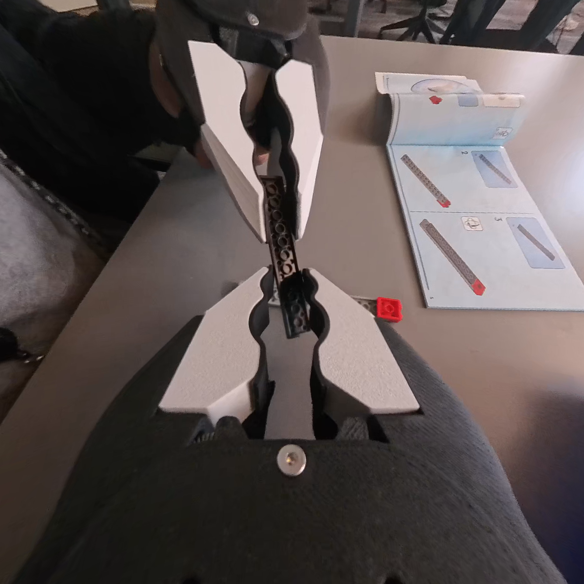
Operator: What distance is the surface at [393, 10] from the camera at? Answer in centimeters. Tell me briefly.
Robot: Somewhere near 264.7 cm.
Operator: I need to know which of the surface at [425, 101] and the surface at [178, 70] is farther from the camera. Tell me briefly.
Robot: The surface at [425, 101] is further away.
Operator: Which is closest to the camera between the surface at [34, 348] and the patterned carpet at [373, 22]? Tell me briefly.
Robot: the surface at [34, 348]
Operator: Distance from the patterned carpet at [373, 22] to the surface at [425, 101]? Answer in centimeters. Tell me briefly.
Robot: About 346.1 cm, straight-line.
Operator: Work out how far the surface at [327, 173] is from the camera's viewpoint. Answer in centimeters. Tell me briefly.
Robot: It's roughly 25.4 cm from the lens.
